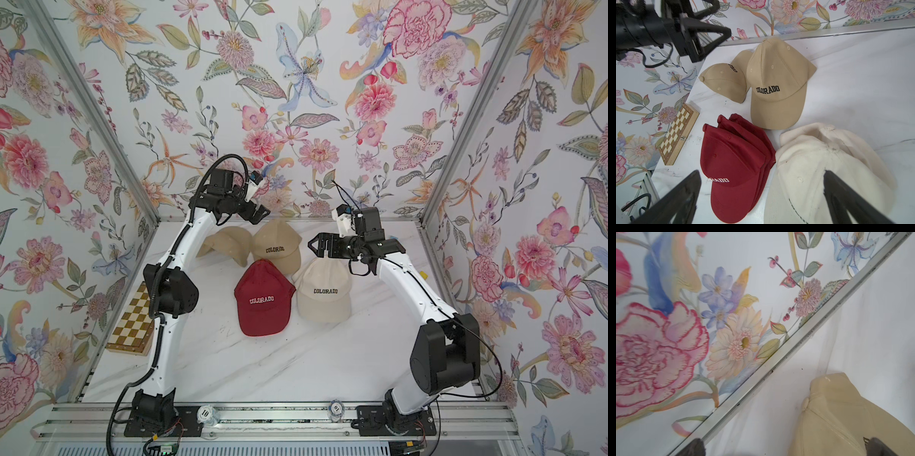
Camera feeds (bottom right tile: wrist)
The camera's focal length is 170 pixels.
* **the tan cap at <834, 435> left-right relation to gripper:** Right
